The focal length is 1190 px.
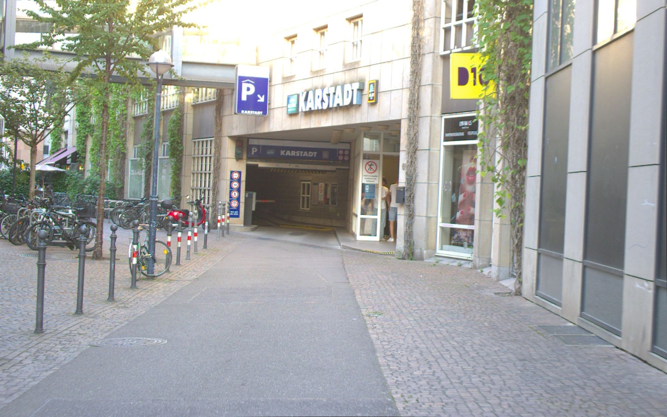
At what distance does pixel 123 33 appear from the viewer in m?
25.2

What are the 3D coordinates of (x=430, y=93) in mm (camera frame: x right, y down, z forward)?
(2261, -2504, 27110)

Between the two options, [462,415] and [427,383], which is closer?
[462,415]

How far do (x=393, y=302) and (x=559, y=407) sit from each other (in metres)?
8.05

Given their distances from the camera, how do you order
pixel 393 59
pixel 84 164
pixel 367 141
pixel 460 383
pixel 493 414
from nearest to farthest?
pixel 493 414 → pixel 460 383 → pixel 393 59 → pixel 367 141 → pixel 84 164

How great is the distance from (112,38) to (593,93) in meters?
14.1

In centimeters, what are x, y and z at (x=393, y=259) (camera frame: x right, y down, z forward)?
(141, 123, 2693)

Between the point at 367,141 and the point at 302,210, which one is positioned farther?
the point at 302,210

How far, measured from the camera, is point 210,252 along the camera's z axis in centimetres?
2843

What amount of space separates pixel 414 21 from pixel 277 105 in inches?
371

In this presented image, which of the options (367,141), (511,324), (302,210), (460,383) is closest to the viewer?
(460,383)

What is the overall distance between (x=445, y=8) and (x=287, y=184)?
25.2 meters

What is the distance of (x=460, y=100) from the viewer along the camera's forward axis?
1041 inches

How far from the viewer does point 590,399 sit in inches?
351

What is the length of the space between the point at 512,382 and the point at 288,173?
137 ft

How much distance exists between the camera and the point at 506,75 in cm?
1786

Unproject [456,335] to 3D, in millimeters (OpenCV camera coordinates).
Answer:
(1331, 1381, 12665)

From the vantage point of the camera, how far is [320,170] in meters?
42.2

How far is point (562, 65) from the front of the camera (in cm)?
1625

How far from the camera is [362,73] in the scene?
102 feet

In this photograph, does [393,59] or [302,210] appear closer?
[393,59]

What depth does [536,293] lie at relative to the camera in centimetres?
1713

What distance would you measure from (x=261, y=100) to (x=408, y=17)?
9.13 metres
